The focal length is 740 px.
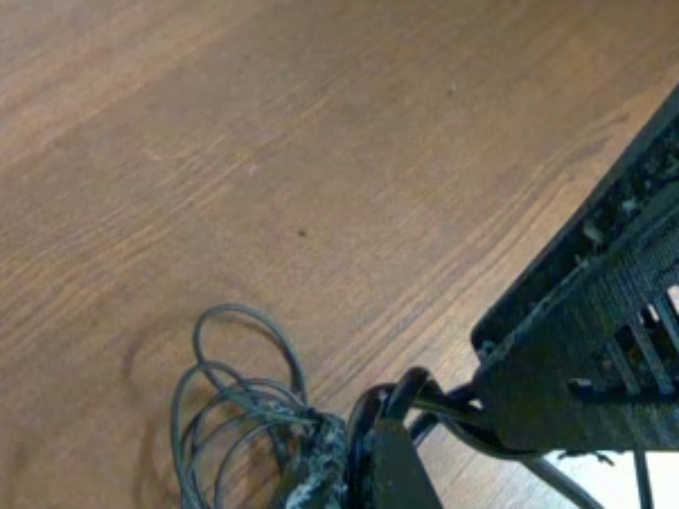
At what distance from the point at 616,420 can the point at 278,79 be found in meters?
0.474

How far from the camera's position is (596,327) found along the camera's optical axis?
11.4 centimetres

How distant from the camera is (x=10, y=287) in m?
0.447

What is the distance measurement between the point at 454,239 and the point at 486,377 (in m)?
0.409

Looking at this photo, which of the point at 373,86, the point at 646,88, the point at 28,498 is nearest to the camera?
the point at 28,498

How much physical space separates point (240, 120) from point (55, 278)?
0.553 ft

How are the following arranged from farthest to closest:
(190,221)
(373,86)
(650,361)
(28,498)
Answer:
(373,86) > (190,221) > (28,498) > (650,361)

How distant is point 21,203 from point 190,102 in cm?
13.5

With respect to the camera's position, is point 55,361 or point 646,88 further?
point 646,88

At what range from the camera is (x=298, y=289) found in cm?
48.6

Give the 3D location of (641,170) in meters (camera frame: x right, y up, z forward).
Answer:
(0.048, 0.014, 0.114)

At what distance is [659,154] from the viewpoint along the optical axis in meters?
0.112

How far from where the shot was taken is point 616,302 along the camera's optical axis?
11.2cm

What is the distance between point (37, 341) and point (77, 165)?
12.1cm

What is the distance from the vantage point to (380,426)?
0.090 m

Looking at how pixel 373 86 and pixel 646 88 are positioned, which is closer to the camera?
pixel 373 86

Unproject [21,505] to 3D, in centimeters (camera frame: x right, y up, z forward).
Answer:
(-16.7, -13.1, 40.1)

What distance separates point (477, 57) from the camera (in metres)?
0.609

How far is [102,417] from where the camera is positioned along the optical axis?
428 millimetres

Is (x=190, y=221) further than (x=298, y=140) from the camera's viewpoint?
No

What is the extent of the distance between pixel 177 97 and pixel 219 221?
10.3 centimetres

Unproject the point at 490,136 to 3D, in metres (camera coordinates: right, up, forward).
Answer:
(0.121, 0.095, 0.576)

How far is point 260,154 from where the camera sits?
0.523m
